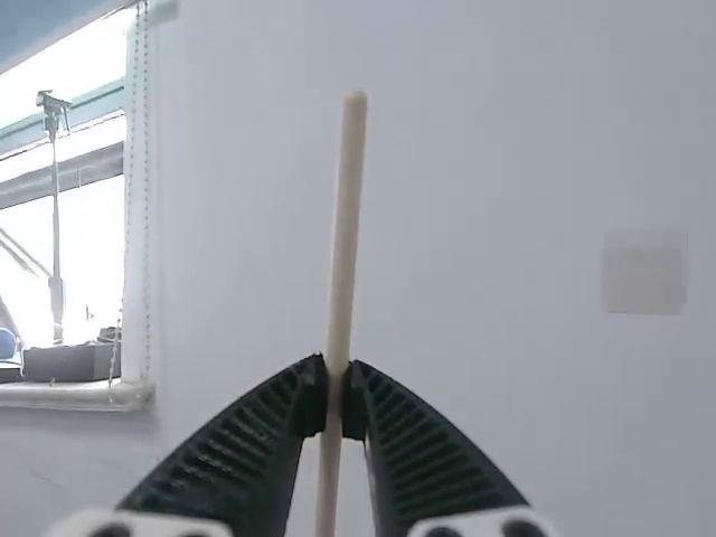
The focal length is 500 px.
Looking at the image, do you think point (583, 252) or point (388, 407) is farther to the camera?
point (583, 252)

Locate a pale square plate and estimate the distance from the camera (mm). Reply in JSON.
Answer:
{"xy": [643, 272], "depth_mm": 402}

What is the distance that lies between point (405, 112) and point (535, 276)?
207mm

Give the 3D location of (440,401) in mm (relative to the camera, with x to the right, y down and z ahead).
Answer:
(67, 124, 474)

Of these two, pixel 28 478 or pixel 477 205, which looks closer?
pixel 477 205

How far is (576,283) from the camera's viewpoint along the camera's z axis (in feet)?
1.393

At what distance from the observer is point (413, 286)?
0.493m

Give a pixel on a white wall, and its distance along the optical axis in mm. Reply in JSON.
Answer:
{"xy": [502, 135], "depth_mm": 460}

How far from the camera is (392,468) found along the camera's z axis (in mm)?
90

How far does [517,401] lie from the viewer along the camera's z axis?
0.441m

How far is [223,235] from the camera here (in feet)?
1.998

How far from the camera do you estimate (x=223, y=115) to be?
0.615 metres

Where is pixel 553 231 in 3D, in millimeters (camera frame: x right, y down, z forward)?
(159, -33, 436)

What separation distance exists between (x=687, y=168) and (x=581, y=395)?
0.649ft

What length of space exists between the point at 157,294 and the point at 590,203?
522 millimetres

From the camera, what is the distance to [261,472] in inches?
3.45

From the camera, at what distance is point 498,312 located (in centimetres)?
45.3

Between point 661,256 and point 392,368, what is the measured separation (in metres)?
0.255

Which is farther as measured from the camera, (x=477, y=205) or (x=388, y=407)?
(x=477, y=205)

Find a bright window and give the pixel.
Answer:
[67,223]
